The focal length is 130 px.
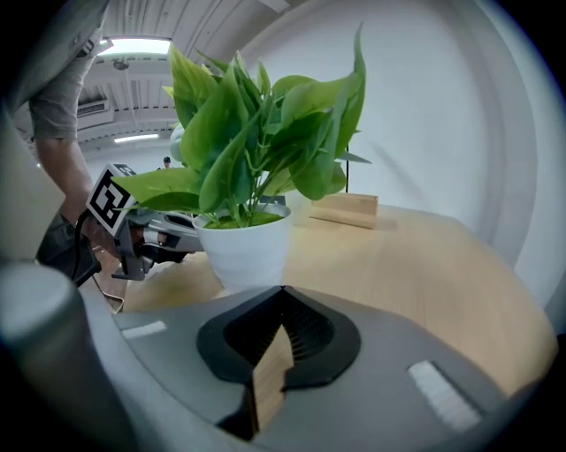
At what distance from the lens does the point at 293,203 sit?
0.364m

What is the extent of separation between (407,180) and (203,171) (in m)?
0.862

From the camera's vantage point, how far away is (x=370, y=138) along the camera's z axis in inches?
23.85

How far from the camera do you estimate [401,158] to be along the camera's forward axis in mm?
529

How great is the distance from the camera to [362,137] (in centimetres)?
63.3

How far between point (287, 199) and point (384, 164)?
25.29 inches

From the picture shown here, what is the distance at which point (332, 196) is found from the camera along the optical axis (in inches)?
14.83

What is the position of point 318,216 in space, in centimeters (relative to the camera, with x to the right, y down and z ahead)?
(10.9, -2.5, 42.1)

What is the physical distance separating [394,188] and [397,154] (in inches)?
7.20

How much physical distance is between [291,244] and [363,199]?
0.751 ft

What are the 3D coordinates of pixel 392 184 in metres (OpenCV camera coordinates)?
(0.589, -0.222, 0.605)

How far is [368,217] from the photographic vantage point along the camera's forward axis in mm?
329

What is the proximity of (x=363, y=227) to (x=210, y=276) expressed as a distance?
377 mm

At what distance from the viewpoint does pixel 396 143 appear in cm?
52.2

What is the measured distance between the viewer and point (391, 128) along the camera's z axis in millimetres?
511

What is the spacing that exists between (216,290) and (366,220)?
37.3 cm

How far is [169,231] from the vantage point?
0.149 meters

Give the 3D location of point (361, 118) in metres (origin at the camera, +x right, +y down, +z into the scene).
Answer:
(0.444, -0.616, 0.596)
